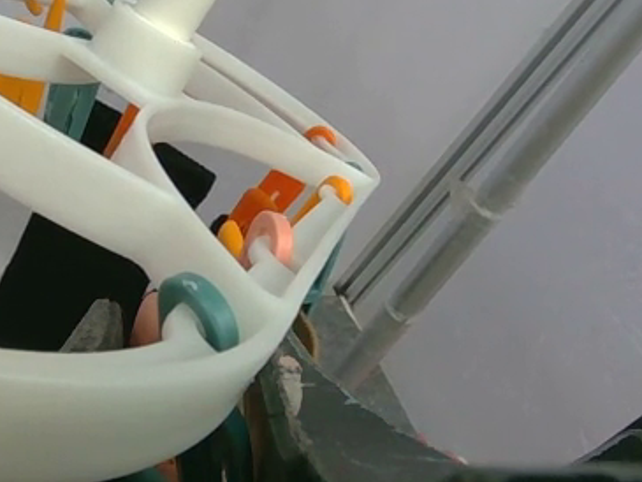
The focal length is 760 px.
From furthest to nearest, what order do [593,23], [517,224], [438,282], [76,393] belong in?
[517,224], [593,23], [438,282], [76,393]

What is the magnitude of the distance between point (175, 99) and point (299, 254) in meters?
0.050

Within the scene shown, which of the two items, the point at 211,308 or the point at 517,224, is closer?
the point at 211,308

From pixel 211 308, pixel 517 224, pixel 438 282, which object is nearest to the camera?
pixel 211 308

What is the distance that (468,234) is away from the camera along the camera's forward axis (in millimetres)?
474

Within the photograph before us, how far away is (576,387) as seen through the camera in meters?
0.761

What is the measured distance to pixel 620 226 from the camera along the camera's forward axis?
0.736 metres

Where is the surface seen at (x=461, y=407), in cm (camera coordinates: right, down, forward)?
(14.6, 17.8, 85.4)

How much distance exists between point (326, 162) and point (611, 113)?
2.043ft

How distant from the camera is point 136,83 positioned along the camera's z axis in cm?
16.6

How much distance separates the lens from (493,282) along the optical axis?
0.832 metres

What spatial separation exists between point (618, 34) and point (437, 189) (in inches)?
19.05

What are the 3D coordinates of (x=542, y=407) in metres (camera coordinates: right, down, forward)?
(0.210, 0.161, 0.784)

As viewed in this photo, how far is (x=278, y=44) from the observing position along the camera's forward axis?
0.647 m

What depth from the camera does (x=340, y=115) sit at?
2.453 feet

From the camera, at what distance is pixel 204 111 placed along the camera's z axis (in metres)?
0.172

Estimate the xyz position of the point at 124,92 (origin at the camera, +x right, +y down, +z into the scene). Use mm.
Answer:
(-44, -33, 163)

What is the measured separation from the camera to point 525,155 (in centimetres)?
43.6

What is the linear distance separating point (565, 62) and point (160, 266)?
725mm

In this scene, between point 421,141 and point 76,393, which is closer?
point 76,393

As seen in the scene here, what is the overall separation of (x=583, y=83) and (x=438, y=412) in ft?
1.786

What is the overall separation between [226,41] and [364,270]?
1.345 feet

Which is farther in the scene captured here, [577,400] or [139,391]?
[577,400]
